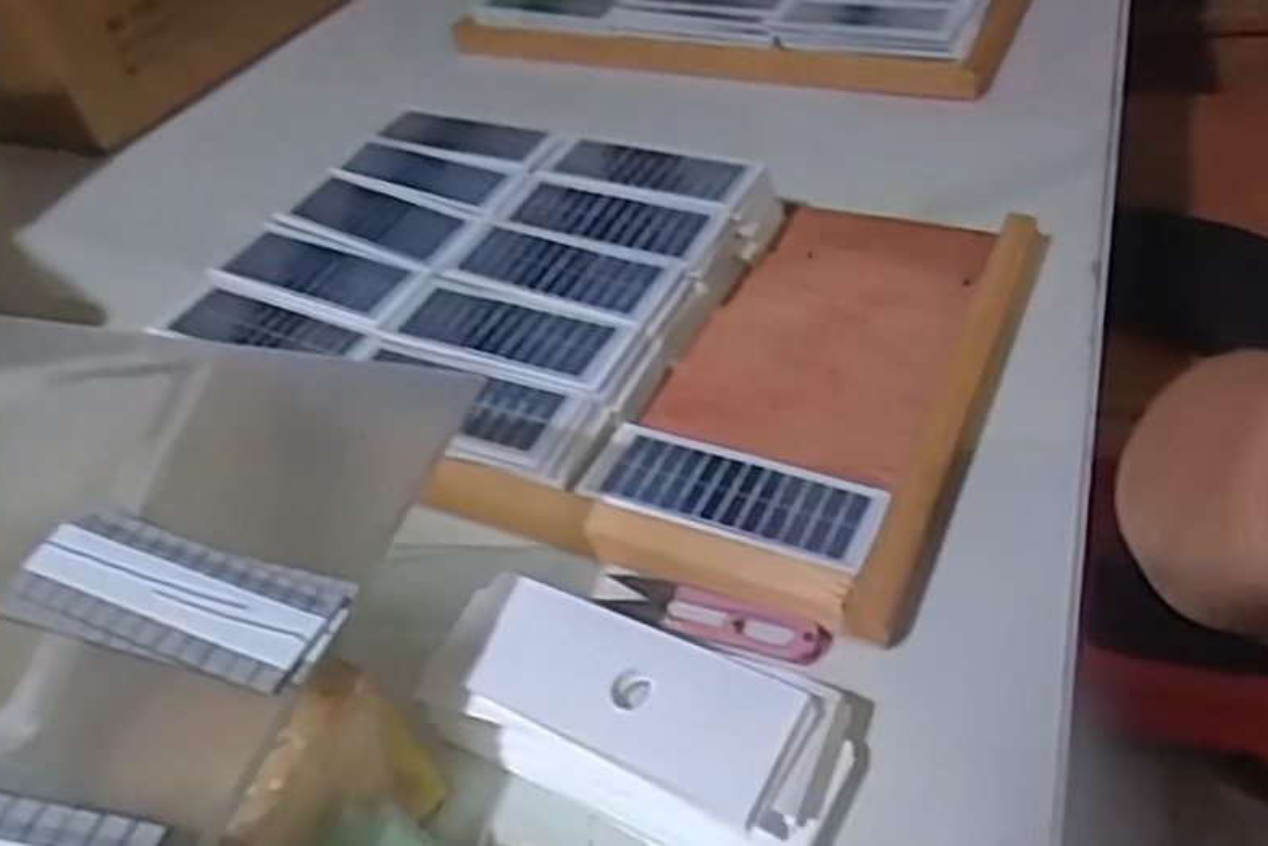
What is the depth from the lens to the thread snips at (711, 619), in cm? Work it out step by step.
Edge pixels: (594, 585), (825, 652)
True size across the view ≈ 10.7 cm
Size in pixels = √((825 − 594)² + (652 − 585)²) = 241 px
Focal length ≈ 1090 px
Depth = focal length × true size ÷ size in pixels = 1090 × 10.7 ÷ 241 = 48.4 cm
